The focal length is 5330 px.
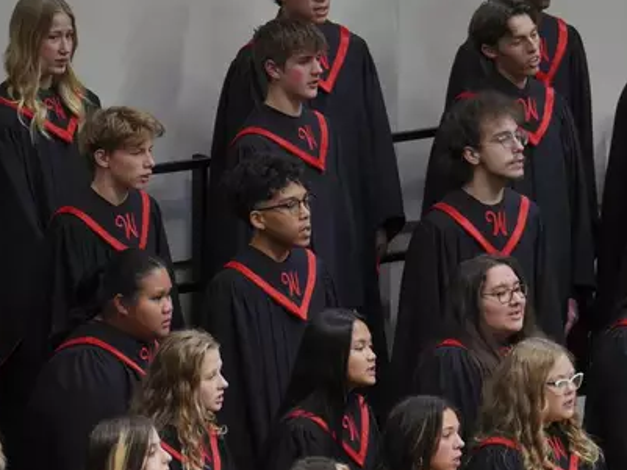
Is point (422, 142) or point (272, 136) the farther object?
point (422, 142)

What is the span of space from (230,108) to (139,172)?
1.94 m

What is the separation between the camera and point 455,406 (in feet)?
54.1

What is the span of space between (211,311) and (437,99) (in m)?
4.96

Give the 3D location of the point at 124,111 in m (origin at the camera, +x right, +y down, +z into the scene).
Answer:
(-0.62, -0.40, 17.44)

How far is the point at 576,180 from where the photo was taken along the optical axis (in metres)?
19.9

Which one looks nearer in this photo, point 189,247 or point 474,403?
point 474,403

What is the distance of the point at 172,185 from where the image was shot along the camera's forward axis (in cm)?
2067

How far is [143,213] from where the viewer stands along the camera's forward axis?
58.3ft

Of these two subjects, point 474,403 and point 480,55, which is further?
point 480,55

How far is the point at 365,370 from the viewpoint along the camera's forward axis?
15.9 meters

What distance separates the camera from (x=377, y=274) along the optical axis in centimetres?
1975

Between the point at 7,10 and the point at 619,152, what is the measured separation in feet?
8.11

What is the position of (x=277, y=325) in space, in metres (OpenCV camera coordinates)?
(-0.12, 0.30, 17.33)

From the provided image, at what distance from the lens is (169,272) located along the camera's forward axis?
17280mm

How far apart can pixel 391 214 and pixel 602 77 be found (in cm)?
313

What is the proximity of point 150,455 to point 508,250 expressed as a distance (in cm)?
413

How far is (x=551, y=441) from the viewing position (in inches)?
619

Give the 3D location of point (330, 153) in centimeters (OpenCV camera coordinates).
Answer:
(6, -29, 1900)

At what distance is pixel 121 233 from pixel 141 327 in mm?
1182

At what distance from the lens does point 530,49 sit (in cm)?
1941
